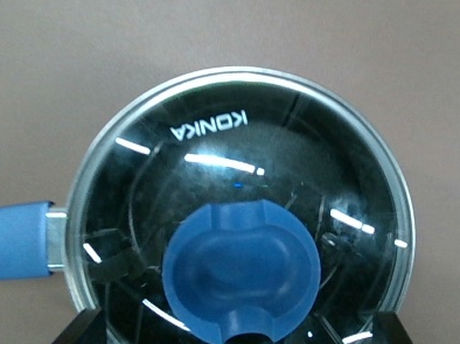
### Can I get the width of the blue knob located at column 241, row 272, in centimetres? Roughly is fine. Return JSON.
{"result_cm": 6}

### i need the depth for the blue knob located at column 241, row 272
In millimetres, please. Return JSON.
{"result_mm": 184}

